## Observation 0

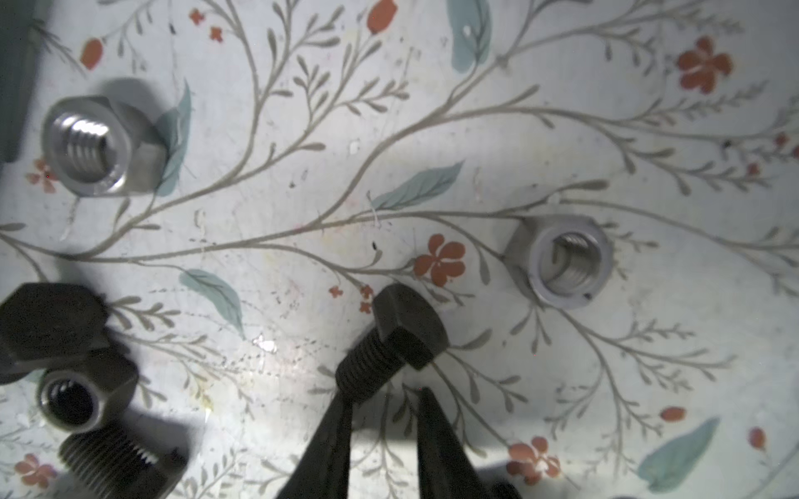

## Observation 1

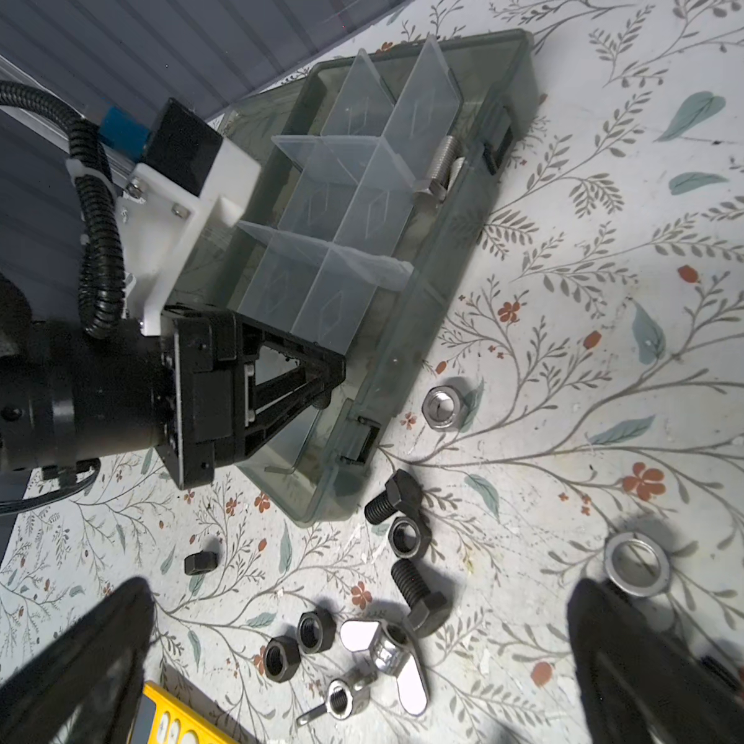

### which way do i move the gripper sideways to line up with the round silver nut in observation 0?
left

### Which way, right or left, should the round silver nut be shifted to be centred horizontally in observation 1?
left

